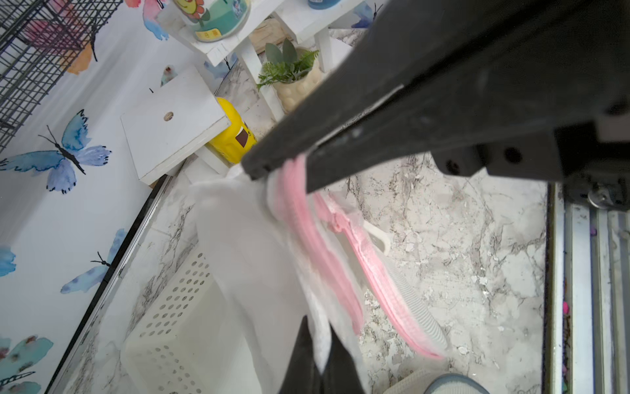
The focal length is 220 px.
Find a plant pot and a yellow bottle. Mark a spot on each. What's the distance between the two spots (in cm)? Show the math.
Plant pot: pixel (292, 92), depth ≈ 42.2 cm
Yellow bottle: pixel (235, 141), depth ≈ 39.3 cm
Offset across the image ≈ 13.7 cm
Depth offset = 42.2 − 39.3 = 2.9 cm
Distance = √(offset across the image² + depth offset²) = √(13.7² + 2.9²) = 14.0 cm
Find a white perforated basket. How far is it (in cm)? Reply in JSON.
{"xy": [184, 353], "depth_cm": 36.5}
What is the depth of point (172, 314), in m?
0.36
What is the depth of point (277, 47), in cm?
40.4
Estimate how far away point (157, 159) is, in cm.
31.5
